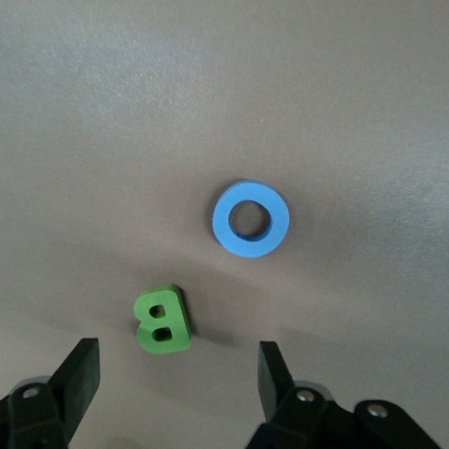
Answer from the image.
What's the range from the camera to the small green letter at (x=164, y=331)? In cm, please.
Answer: 18.0 cm
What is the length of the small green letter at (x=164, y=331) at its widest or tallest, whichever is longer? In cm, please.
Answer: 3.3 cm
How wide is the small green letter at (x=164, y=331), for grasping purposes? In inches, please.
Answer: 0.9 in
